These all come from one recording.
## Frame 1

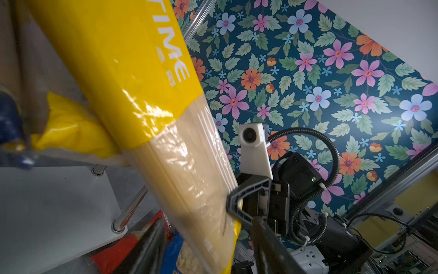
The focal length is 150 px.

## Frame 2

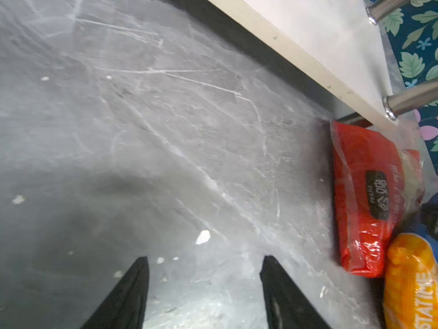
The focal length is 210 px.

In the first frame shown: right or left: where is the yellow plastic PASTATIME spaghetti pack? left
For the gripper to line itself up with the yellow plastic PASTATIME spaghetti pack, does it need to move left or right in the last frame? right
